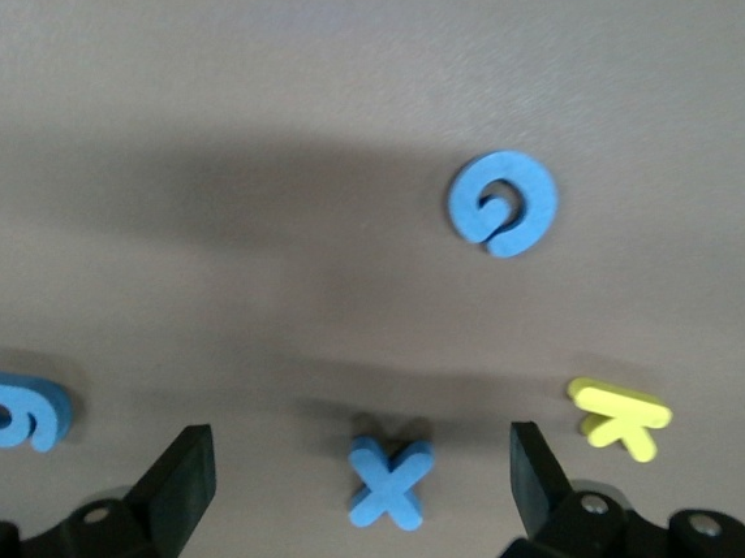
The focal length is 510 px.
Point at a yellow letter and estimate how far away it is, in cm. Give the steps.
Location: (618, 418)
Edges: (604, 446), (624, 388)
Size in the image = √((624 - 604)² + (446 - 388)²) = 61 px
Physical size ≈ 2.1 cm
Distance = focal length × physical size / size in the image = 510 × 2.1 / 61 = 17.6 cm
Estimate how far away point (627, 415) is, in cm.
16.6
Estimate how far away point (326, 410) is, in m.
0.17
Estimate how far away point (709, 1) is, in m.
0.15
